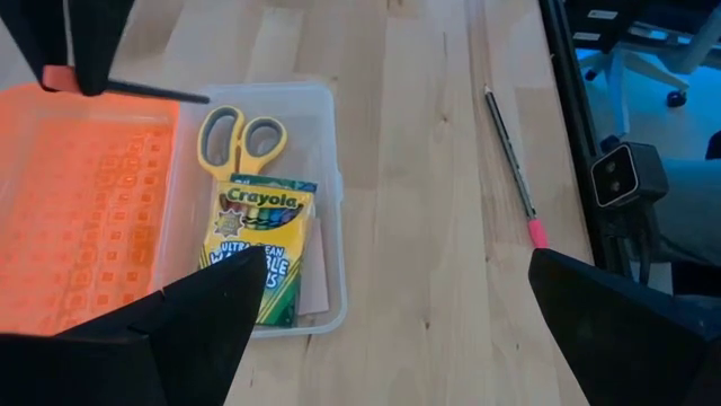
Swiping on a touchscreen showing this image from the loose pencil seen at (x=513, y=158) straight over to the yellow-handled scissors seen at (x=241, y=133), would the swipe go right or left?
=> left
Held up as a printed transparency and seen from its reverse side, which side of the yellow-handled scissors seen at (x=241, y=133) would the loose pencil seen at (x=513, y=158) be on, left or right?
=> left
